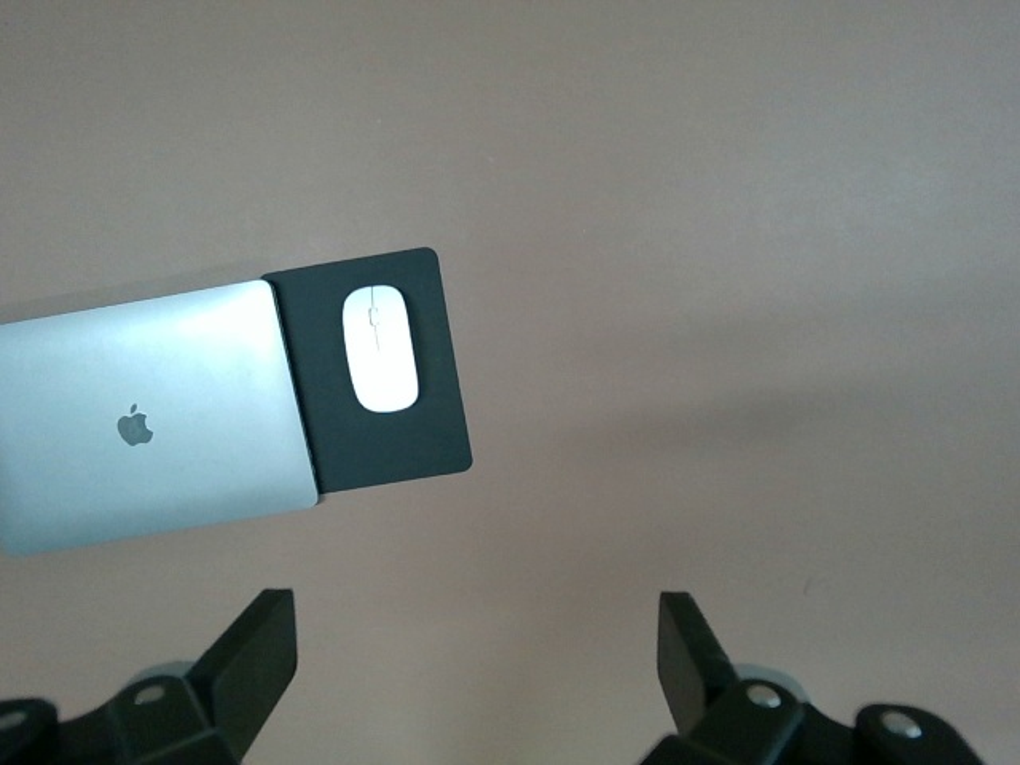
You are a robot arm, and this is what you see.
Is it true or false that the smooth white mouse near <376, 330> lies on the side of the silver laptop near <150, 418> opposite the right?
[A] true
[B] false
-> B
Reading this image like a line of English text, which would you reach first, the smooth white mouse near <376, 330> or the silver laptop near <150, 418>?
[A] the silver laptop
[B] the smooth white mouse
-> A
